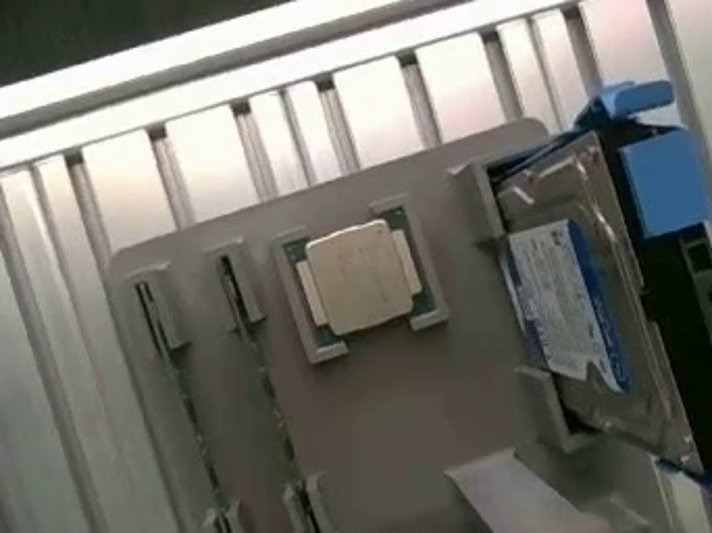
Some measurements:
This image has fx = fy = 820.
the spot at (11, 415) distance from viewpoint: 37 centimetres
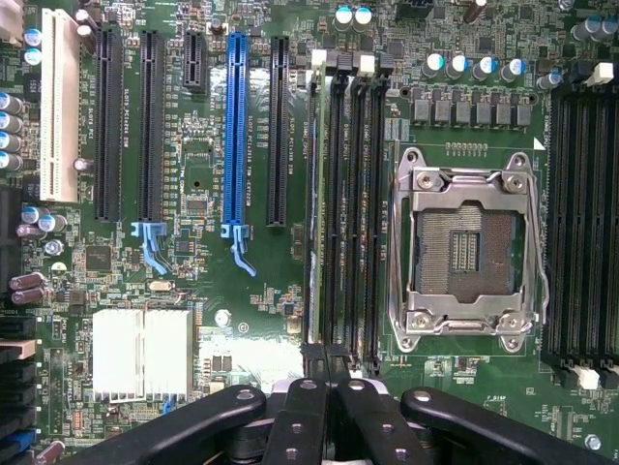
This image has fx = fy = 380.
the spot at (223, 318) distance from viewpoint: 19 centimetres
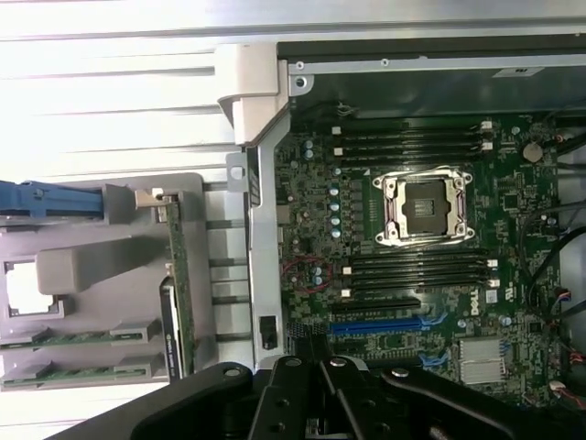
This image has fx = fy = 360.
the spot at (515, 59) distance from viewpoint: 21 centimetres
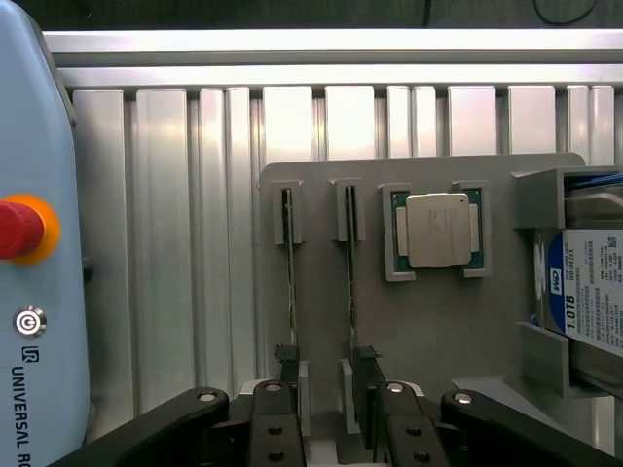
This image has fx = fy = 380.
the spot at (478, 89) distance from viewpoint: 25 centimetres
